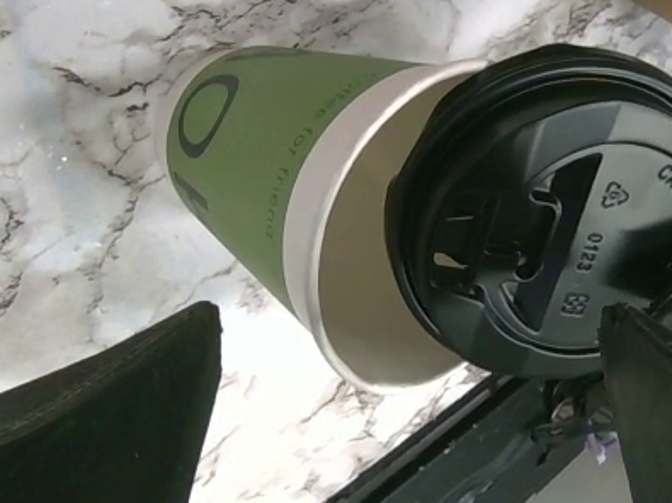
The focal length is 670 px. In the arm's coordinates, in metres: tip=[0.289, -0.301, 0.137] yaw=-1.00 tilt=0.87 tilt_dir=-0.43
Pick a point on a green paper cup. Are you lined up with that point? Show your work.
Green paper cup: pixel (284, 141)
Going straight down, the gripper lands at: (345, 281)
Error right in the image ≈ -0.002 m
Error up in the image ≈ 0.034 m
Image right, in the arm's axes = (cos(yaw), sin(yaw)) = (cos(-1.00), sin(-1.00)) = (0.540, -0.841)
Image up, in the arm's axes = (-sin(yaw), cos(yaw)) = (0.841, 0.540)
Move = error right · image right + error up · image up = -0.002 · (0.540, -0.841) + 0.034 · (0.841, 0.540) = (0.028, 0.020) m
Goal = tip + move = (0.289, -0.301) + (0.028, 0.020) = (0.317, -0.281) m
Distance to move = √(0.028² + 0.020²) = 0.034 m
Lined up (within 0.02 m)? 0.034 ≥ 0.02, so no
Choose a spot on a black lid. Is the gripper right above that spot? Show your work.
Black lid: pixel (557, 196)
Going straight down, the gripper lands at: (345, 281)
Error right in the image ≈ 0.031 m
Error up in the image ≈ 0.025 m
Image right, in the arm's axes = (cos(yaw), sin(yaw)) = (cos(-1.00), sin(-1.00)) = (0.540, -0.841)
Image up, in the arm's axes = (-sin(yaw), cos(yaw)) = (0.841, 0.540)
Move = error right · image right + error up · image up = 0.031 · (0.540, -0.841) + 0.025 · (0.841, 0.540) = (0.038, -0.013) m
Goal = tip + move = (0.289, -0.301) + (0.038, -0.013) = (0.327, -0.314) m
Distance to move = √(0.038² + (-0.013)²) = 0.040 m
Lined up (within 0.02 m)? 0.040 ≥ 0.02, so no
